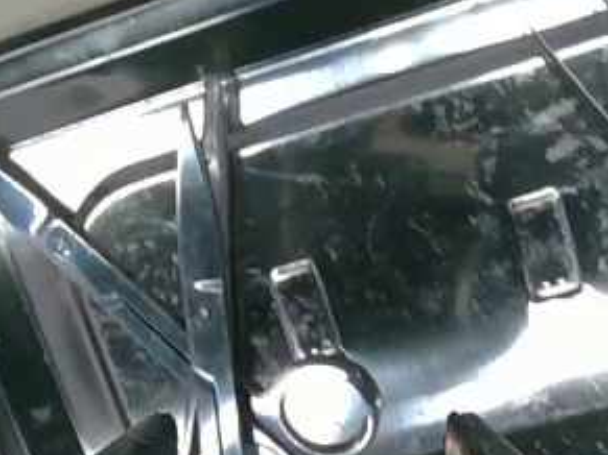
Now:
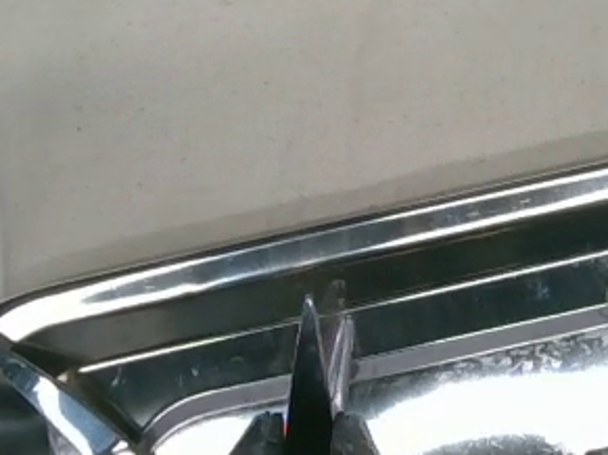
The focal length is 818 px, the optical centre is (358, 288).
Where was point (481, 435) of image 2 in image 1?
[399, 187]
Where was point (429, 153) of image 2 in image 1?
out of view
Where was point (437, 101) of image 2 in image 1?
out of view
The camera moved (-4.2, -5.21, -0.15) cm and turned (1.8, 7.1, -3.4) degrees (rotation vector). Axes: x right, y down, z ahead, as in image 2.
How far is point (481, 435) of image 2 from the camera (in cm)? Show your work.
Same point in image 1: (399, 187)
Lens distortion: small
Corrected for the turn = (399, 187) rotated by (-1.8, -7.1, 3.4) degrees = (303, 213)
Disparity in y = 213 - 435 = -222 px
Pixels from centre = 213 - 288 = -75 px
Depth = (focal length * move down - pixels from centre * move ahead) / disparity = (818 * (-5.21) - (-75) * (-0.15)) / (-222) = (-4261.78 - 11.25) / (-222) = -4273.03 / (-222) = 19.2 cm
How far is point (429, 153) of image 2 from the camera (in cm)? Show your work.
Same point in image 1: out of view, so can't triangulate
Depth by eye: about 18.1 cm
